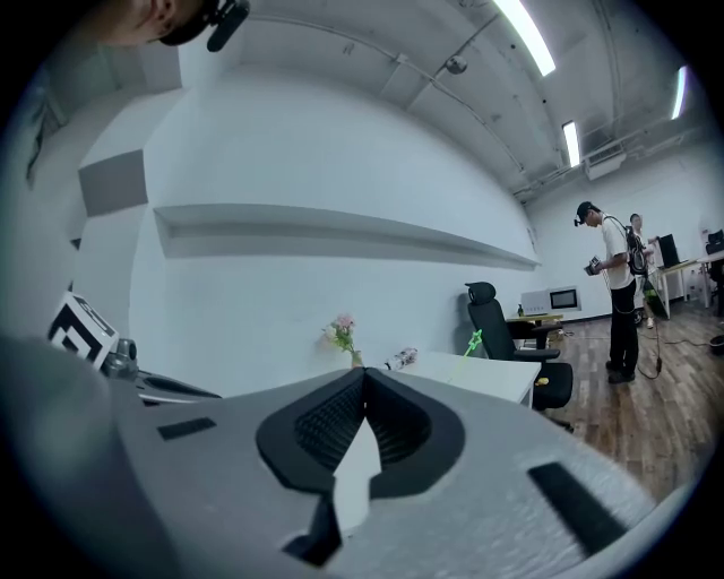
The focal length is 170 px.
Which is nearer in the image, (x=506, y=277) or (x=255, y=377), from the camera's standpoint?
(x=255, y=377)

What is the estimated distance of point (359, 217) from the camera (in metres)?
0.791

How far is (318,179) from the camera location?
2.337 ft

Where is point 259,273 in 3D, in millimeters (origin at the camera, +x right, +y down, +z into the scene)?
(-450, -51, 669)

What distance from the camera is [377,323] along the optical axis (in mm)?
869

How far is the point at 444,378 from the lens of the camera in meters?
0.566

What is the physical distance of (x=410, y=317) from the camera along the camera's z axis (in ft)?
3.202

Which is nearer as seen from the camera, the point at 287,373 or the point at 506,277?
the point at 287,373

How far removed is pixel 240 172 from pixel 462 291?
5.257 feet

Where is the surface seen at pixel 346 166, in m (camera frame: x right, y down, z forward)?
(-0.092, -0.636, 0.809)

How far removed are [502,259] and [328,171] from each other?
7.767ft

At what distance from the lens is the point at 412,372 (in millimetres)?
691

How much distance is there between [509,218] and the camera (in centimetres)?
208.0

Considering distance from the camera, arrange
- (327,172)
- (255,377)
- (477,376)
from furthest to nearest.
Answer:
1. (327,172)
2. (255,377)
3. (477,376)

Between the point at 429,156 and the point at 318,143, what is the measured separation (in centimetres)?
106.0

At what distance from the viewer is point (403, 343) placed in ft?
3.006

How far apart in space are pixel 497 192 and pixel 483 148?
74.7 cm

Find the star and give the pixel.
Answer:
(475,339)
